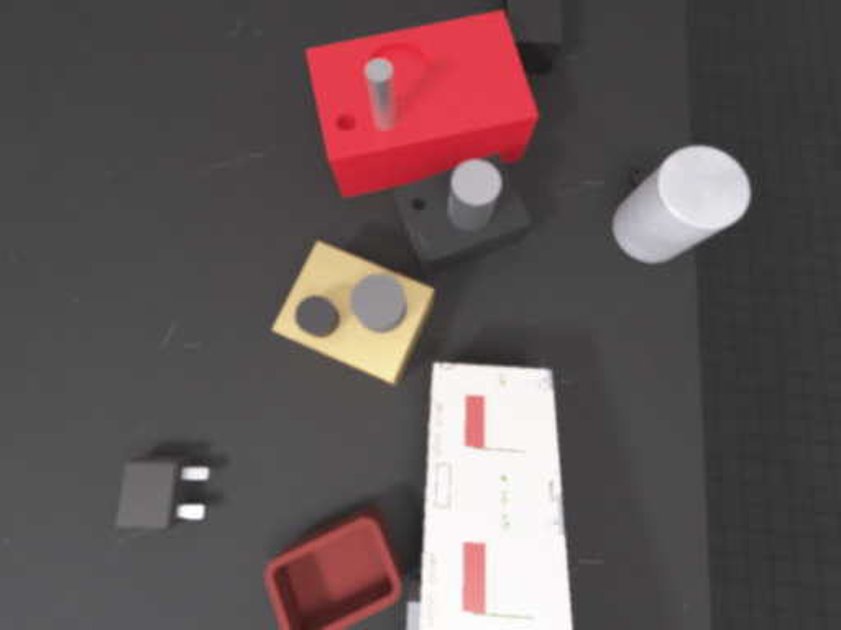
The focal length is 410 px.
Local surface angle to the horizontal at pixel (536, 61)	90 degrees
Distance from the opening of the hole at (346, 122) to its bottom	1.2 centimeters
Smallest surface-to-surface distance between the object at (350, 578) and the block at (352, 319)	7.8 centimeters
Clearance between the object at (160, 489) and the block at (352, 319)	9.5 centimeters
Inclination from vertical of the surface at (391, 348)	90 degrees
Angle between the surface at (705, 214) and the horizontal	0 degrees
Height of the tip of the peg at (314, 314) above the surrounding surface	1.6 centimeters
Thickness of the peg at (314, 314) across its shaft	2.3 centimeters
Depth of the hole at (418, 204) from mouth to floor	1.0 centimeters
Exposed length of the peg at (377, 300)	2.1 centimeters
